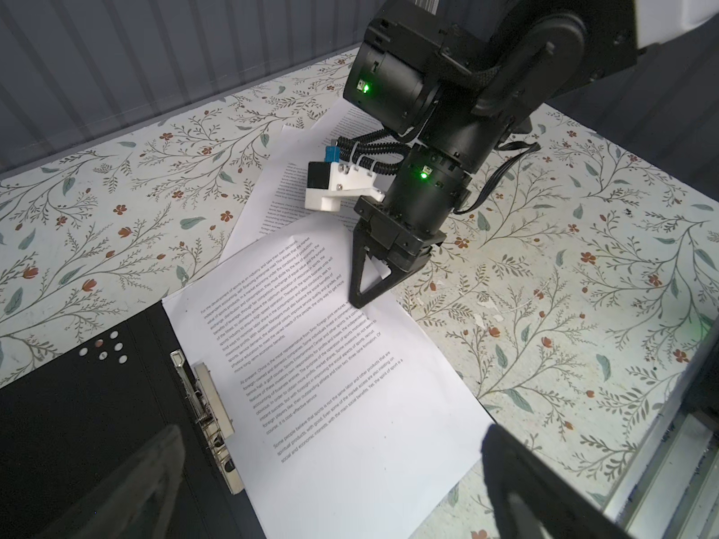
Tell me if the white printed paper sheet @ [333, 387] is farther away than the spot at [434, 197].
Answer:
yep
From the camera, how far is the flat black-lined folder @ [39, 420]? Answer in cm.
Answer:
25.0 cm
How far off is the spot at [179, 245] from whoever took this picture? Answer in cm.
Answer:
36.1 cm
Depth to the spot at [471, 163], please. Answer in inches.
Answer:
9.7 in
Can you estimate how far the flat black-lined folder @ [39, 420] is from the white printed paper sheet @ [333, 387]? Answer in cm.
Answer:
27.3 cm
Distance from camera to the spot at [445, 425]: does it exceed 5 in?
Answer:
yep
